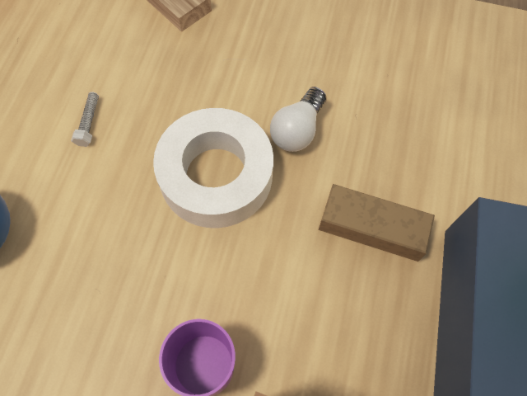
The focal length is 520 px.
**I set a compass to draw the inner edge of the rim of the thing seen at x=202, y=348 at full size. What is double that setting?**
2.8cm

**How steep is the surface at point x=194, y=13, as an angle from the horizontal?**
89 degrees

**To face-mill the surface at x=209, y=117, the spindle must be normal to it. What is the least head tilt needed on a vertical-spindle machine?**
0 degrees

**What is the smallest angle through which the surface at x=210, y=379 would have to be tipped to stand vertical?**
90 degrees

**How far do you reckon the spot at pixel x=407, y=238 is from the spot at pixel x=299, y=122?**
7.9cm

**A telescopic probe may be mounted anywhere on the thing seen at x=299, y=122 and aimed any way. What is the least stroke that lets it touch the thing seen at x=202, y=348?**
10.2cm

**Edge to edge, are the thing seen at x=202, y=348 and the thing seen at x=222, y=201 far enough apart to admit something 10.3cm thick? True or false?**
False

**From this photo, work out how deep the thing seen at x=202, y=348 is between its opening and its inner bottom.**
2.9cm

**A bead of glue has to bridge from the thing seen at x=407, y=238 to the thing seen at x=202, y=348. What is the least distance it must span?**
7.3cm

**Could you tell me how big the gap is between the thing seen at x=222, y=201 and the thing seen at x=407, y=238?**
3.1cm

